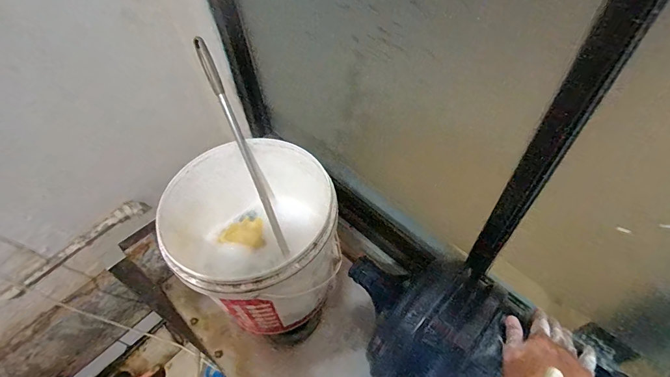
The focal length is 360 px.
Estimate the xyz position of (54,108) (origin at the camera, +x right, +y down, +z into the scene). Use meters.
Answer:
(-0.722, -0.205, 0.934)

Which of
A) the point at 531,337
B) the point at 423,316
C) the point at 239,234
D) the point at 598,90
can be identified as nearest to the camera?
the point at 598,90

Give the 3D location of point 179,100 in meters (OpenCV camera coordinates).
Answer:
(-0.533, -0.302, 1.243)

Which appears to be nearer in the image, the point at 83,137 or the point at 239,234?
the point at 239,234

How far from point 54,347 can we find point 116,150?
2.074 ft

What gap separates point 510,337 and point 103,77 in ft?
3.78

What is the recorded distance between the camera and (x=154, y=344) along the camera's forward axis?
1.42m

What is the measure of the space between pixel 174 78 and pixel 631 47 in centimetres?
120.7

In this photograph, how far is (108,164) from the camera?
1.14 meters

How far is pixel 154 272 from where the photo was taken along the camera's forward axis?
4.286 feet

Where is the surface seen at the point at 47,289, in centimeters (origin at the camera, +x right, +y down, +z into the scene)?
(-82.5, 29.0, 104.1)

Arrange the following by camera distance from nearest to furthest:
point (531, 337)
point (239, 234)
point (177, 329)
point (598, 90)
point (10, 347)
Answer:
point (598, 90) < point (531, 337) < point (239, 234) < point (10, 347) < point (177, 329)

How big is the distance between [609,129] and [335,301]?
2.367 feet

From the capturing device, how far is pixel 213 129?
1.39 m

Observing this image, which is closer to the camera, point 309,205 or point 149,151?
point 309,205

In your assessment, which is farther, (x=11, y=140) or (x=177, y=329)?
(x=177, y=329)

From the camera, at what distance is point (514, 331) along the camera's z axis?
50.5 centimetres

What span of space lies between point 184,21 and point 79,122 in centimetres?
41.9

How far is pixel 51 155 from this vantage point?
94.6cm

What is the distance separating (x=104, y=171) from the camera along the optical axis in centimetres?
112.4

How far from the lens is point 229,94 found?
0.99 m

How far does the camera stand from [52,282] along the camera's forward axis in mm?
1045

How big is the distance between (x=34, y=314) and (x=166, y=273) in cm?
39.2
